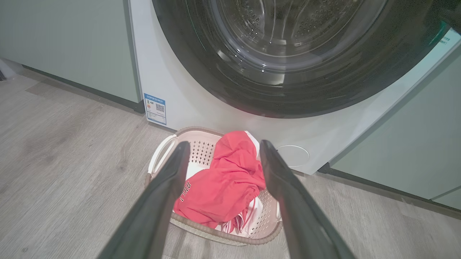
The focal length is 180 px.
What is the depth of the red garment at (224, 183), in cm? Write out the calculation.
Real span ≈ 13.5 cm
Endpoints: (206, 169), (249, 203)
Span in pixels = sqrt((249 - 206)^2 + (203 - 169)^2) = 55 px
Depth = focal length * real span / span in pixels = 180 * 13.5 / 55 = 44.2 cm
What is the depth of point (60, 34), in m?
0.470
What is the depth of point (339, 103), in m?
0.367
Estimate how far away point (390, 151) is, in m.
0.498
